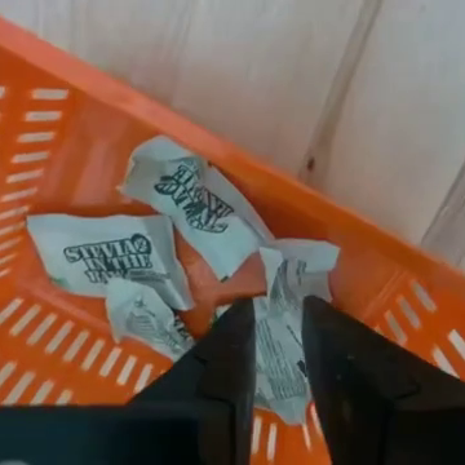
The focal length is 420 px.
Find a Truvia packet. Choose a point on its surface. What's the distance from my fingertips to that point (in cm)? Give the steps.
Where the fingertips would meet: at (274, 310), depth ≈ 11.0 cm
Truvia packet: at (93, 249), depth ≈ 14.6 cm
Forward = object depth - fingertip depth = 14.6 - 11.0 = 3.6 cm
Right of the fingertips ≈ -6.0 cm
Down from the fingertips ≈ -1.4 cm
Straight-line distance = sqrt(forward^2 + right^2 + down^2) = sqrt(3.6^2 + (-6.0)^2 + (-1.4)^2) = 7.1 cm
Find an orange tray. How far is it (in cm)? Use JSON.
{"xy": [13, 128], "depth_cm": 11.6}
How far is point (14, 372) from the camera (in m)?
0.138
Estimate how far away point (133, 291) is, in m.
0.146
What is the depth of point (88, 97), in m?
0.132
